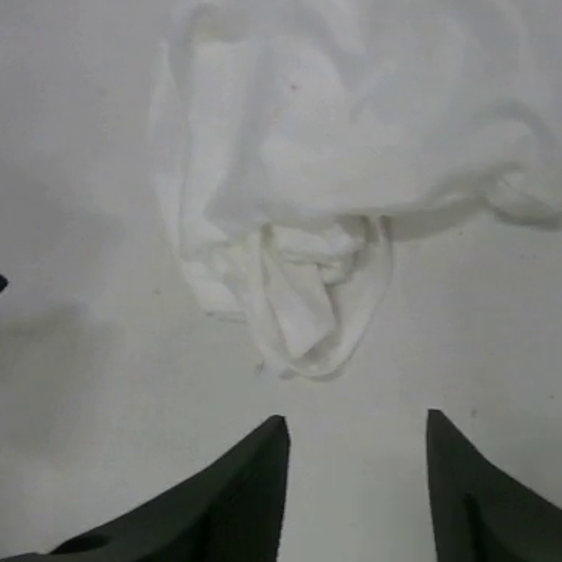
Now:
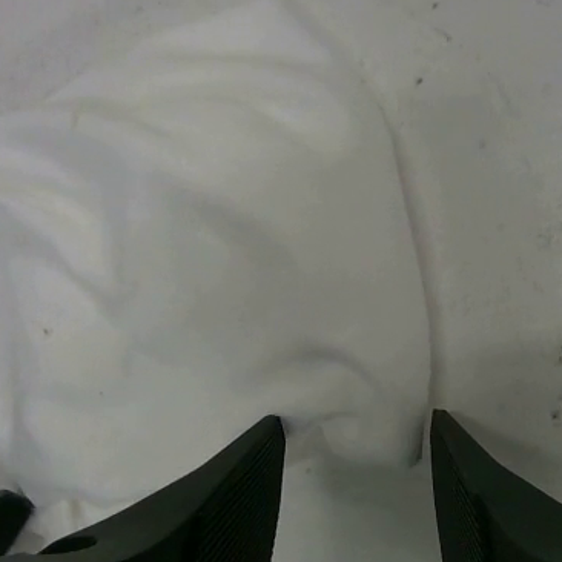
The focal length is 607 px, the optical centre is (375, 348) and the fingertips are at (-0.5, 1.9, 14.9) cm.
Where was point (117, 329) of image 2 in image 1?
[351, 93]
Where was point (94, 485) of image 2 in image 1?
[305, 200]
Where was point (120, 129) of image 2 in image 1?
out of view
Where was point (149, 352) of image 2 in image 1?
[375, 106]
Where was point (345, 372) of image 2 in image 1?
[527, 133]
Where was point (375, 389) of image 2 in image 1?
[546, 151]
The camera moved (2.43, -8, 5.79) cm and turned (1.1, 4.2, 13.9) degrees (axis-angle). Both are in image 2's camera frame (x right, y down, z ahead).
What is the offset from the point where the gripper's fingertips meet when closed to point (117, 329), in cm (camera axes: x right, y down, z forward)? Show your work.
Match in image 1: (351, 93)
Lens distortion: small
With the camera's turn undone = (351, 93) rotated by (-1.1, -4.2, -13.9) degrees = (248, 123)
Disparity in y = 123 - 329 = -206 px
Pixels from centre = 123 - 348 = -225 px
Depth = (focal length · move down - pixels from centre · move ahead) / disparity = (607 · (-8) - (-225) · 5.79) / (-206) = (-4856 - (-1302.75)) / (-206) = -3553.25 / (-206) = 17.2 cm
Right of the camera = (x - centre x) · depth / focal length = (117 - 375) · 17.2 / 607 = -7.3 cm
Down from the camera = (y - centre y) · depth / focal length = (329 - 348) · 17.2 / 607 = -0.5 cm
Offset = (right, down, depth) - fingertips = (-7.3, -0.5, 17.2) - (-0.5, 1.9, 14.9) = (-6.8, -2.4, 2.3) cm
Between the fingers? no
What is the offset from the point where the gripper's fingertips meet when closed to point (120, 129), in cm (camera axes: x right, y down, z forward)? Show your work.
Match in image 1: out of view, so can't triangulate
Estimated depth ≈ 15.9 cm
Right of the camera = (x - centre x) · depth / focal length = (120 - 375) · 15.9 / 607 = -6.7 cm
Down from the camera = (y - centre y) · depth / focal length = (129 - 348) · 15.9 / 607 = -5.7 cm
Offset = (right, down, depth) - fingertips = (-6.7, -5.7, 15.9) - (-0.5, 1.9, 14.9) = (-6.2, -7.6, 1.0) cm
Between the fingers? no
